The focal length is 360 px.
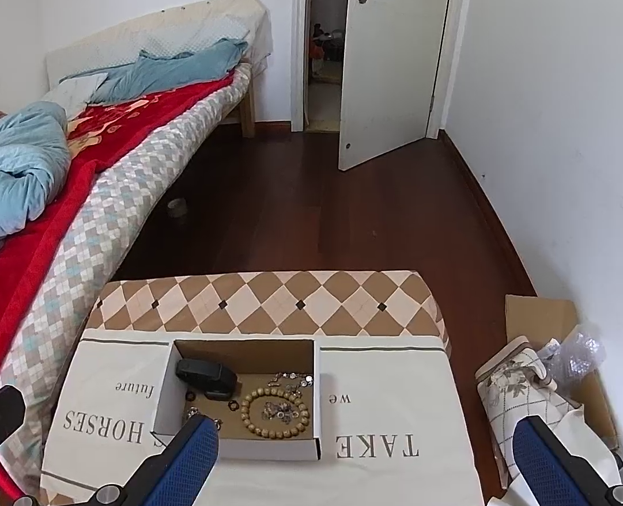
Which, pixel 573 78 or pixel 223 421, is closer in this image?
pixel 223 421

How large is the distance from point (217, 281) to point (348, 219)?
3.169ft

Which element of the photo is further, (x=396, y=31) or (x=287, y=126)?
(x=287, y=126)

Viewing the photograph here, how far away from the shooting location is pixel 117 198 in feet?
2.602

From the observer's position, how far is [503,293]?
1.143 metres

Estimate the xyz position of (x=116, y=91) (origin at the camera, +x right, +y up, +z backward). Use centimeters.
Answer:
(-109.7, 93.1, -161.3)

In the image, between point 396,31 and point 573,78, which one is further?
point 396,31

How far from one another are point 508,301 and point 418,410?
0.535 m

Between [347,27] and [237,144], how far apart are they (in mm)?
1054

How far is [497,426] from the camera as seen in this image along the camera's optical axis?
2.017ft

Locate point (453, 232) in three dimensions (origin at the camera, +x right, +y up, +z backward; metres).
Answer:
(0.585, 0.100, -1.406)

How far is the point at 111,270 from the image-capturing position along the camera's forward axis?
0.685 m

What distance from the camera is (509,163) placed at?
125.3 cm

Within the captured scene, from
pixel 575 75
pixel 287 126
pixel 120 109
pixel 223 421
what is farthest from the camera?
pixel 287 126

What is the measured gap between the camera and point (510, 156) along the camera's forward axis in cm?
122.9

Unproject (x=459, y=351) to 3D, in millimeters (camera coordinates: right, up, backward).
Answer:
(442, -289, -970)

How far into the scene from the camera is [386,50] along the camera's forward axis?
4.988ft

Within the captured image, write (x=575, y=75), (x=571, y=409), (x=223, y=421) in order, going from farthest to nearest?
(x=575, y=75) → (x=571, y=409) → (x=223, y=421)

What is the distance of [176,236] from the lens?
1.432 m

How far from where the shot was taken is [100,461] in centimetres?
33.9

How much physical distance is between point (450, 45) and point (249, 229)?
158.1 centimetres

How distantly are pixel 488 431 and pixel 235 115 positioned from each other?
217.1 centimetres

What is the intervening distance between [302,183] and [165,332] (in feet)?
4.280
